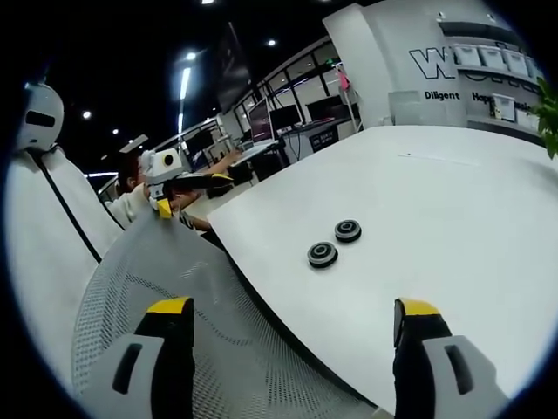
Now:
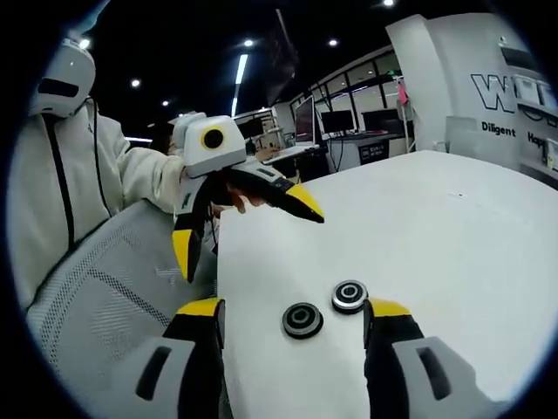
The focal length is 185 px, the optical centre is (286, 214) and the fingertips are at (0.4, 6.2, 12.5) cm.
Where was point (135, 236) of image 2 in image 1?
[152, 240]
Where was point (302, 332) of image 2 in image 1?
[324, 261]
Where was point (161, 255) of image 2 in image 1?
[176, 255]
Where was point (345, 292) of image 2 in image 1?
[344, 227]
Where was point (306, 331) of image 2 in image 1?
[327, 259]
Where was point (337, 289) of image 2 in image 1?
[338, 226]
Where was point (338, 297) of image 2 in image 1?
[339, 230]
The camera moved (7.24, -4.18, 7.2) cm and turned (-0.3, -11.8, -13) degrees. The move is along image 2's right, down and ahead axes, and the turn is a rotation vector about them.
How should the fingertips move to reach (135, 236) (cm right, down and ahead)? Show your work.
In image 1: (152, 240)
Lens distortion: too large to triangulate
Depth ≈ 21.4 cm
Right of the camera ≈ -23.5 cm
Down from the camera ≈ 3.4 cm
From the fingertips = (right, down, depth) - fingertips = (-23.5, 3.4, 21.4) - (0.4, 6.2, 12.5) = (-23.9, -2.8, 8.9) cm
If I closed now, would that point be between the fingertips? no
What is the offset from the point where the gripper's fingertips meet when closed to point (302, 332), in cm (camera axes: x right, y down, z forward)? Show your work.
In image 1: (324, 261)
Lens distortion: too large to triangulate
Depth ≈ 15.9 cm
Right of the camera ≈ 1.6 cm
Down from the camera ≈ 12.0 cm
From the fingertips = (right, down, depth) - fingertips = (1.6, 12.0, 15.9) - (0.4, 6.2, 12.5) = (1.2, 5.8, 3.4) cm
If I closed now, would that point be between the fingertips? no
